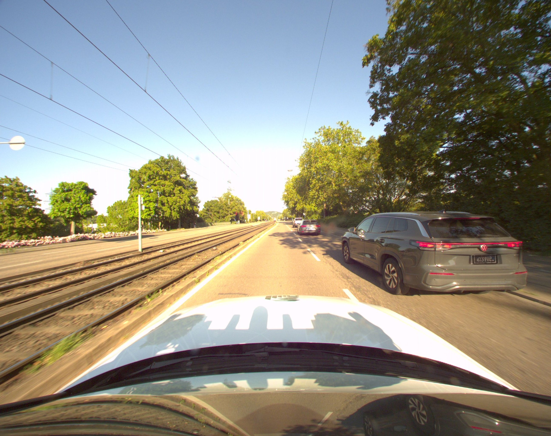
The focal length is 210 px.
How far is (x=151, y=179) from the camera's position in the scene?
4067 centimetres

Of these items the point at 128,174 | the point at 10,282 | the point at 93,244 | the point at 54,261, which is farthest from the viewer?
the point at 128,174

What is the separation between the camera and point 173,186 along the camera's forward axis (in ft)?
135

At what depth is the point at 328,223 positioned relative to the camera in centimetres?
3726

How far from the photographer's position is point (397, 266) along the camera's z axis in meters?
3.93

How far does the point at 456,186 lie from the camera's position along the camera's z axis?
375 inches

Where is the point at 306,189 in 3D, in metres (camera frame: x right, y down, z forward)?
(5.92, -5.86, 44.60)

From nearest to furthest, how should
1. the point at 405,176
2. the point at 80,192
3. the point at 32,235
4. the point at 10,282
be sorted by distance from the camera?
the point at 10,282, the point at 405,176, the point at 80,192, the point at 32,235

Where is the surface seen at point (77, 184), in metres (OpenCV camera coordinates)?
(-22.17, -3.47, 22.70)

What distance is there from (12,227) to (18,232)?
0.83 meters

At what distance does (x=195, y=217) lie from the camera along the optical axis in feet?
170

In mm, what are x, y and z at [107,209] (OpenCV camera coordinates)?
(-45307, -1873, 54207)

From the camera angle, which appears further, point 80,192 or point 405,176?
point 80,192

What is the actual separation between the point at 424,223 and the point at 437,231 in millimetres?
453

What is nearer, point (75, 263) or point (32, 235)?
point (75, 263)

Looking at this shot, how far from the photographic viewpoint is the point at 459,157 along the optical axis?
10.5 meters

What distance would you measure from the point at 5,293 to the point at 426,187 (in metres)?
18.2

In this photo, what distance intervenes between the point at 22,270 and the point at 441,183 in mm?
20290

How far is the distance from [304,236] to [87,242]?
21.7m

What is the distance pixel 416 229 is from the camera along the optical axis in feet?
11.9

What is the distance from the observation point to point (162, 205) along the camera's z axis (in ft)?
151

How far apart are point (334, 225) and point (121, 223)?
54.2 m

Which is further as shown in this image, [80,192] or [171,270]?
[80,192]
